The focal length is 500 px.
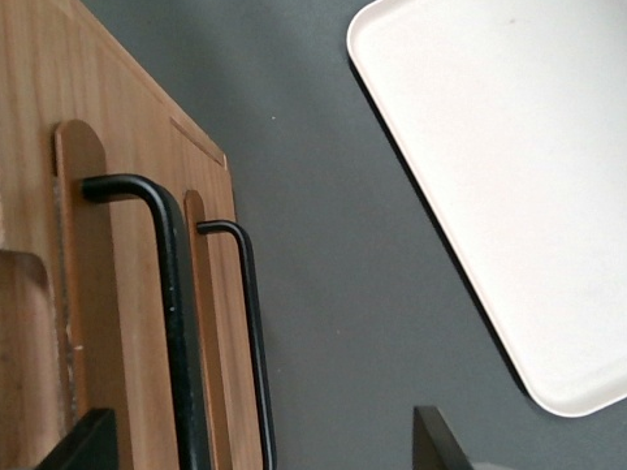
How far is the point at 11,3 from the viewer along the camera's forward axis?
16.0 cm

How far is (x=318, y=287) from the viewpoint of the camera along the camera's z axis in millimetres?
435

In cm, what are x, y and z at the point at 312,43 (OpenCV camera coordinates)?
(-0.1, -17.1, 45.1)

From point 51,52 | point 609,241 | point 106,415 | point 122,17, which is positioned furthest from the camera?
point 122,17

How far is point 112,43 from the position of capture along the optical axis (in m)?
0.237

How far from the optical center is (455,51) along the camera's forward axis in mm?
436

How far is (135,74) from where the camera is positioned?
10.28 inches

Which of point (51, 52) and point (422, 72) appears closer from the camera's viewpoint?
point (51, 52)

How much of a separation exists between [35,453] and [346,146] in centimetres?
34.5

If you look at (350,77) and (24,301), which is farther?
(350,77)

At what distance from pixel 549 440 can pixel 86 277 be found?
0.388 metres

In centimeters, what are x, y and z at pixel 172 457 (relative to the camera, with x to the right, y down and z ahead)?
(-6.5, 10.2, 22.4)

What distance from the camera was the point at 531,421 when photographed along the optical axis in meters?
0.410

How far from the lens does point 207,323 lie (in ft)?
0.990

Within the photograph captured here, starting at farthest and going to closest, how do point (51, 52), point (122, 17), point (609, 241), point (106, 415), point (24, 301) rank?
point (122, 17), point (609, 241), point (51, 52), point (24, 301), point (106, 415)

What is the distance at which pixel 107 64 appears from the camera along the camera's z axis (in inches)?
9.00

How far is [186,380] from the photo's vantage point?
17.3cm

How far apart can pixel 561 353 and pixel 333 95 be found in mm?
288

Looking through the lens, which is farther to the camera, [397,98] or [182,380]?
[397,98]

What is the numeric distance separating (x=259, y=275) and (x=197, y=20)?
0.800 feet

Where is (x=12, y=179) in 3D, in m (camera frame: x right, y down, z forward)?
(-0.093, -0.017, 0.149)

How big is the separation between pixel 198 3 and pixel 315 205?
22.0cm
